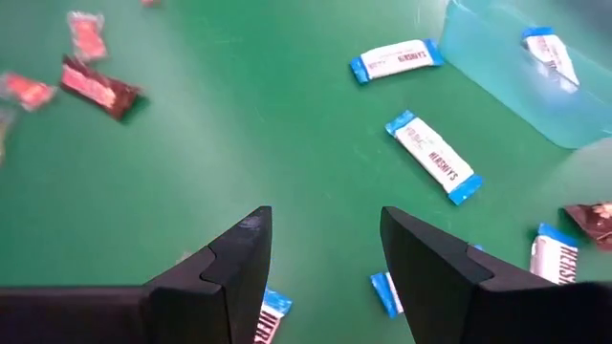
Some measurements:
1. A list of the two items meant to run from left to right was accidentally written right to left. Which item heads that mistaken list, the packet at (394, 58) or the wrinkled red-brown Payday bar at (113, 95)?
The packet
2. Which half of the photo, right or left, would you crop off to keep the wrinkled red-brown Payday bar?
Right
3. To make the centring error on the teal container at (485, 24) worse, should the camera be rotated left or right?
Left
